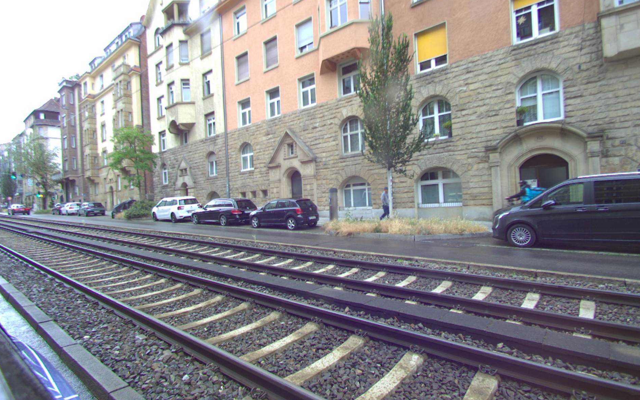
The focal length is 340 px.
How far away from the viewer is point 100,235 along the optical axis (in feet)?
54.3

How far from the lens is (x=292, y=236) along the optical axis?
13.6 metres

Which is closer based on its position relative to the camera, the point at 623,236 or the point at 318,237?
the point at 623,236

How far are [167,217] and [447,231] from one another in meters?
18.2

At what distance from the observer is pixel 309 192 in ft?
66.9

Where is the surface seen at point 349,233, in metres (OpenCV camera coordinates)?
(1.11, 1.26, 13.04)

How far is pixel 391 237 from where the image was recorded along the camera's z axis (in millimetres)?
11953

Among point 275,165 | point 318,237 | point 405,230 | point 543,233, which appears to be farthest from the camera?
point 275,165

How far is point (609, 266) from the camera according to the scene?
22.2 feet

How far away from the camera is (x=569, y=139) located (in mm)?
12632

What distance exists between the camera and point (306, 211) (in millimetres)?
15496

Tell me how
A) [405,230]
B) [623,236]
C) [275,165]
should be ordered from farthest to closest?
[275,165]
[405,230]
[623,236]

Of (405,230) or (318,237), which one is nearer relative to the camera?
(405,230)

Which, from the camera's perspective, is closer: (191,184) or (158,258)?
(158,258)

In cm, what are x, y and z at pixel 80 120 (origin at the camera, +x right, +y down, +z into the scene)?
(-3531, -1136, 4911)

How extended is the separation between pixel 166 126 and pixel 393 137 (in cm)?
2633

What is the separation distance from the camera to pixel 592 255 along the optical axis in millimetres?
8534

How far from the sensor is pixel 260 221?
54.5 ft

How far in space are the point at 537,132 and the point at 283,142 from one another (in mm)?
13820

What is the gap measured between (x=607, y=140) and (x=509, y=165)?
3067 mm

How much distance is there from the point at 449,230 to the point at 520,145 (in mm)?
5060

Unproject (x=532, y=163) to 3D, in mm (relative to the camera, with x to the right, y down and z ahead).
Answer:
(8552, -1427, 13852)

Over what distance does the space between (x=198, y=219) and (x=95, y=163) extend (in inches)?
1336
